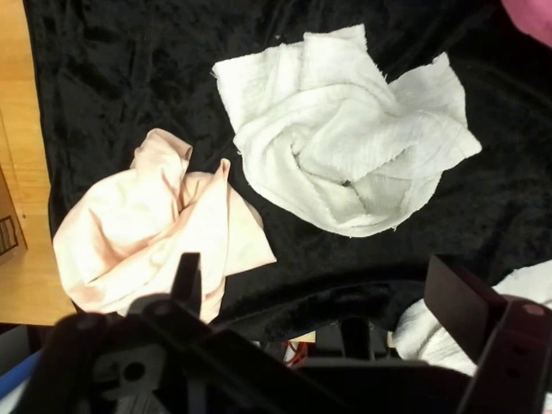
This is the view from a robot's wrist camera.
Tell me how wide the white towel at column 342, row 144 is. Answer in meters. 0.208 meters
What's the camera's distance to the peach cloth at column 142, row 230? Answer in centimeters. 39.9 centimeters
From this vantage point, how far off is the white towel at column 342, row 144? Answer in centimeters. 35.5 centimeters
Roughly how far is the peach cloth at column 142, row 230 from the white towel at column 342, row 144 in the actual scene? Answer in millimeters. 198 millimeters
